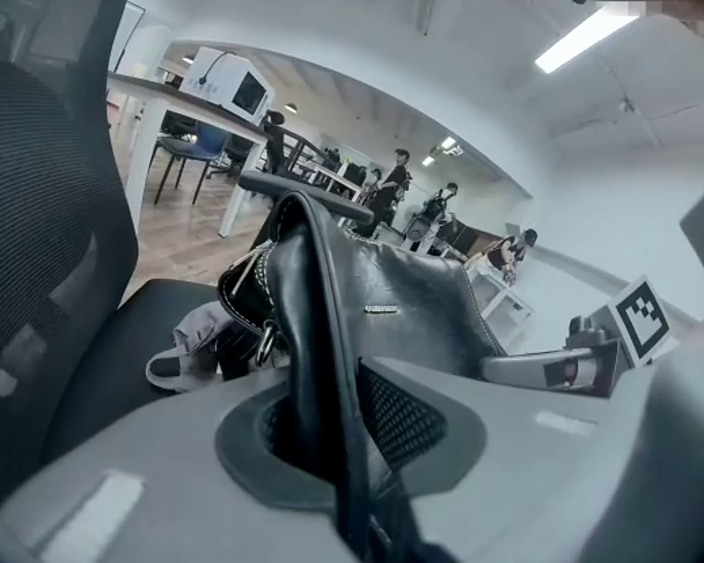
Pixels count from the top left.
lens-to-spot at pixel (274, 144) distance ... 1.76m.
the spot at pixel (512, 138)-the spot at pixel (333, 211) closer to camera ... The spot at pixel (333, 211).
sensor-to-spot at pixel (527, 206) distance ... 2.46m.
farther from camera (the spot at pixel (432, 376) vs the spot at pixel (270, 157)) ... The spot at pixel (270, 157).
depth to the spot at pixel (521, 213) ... 2.56m.
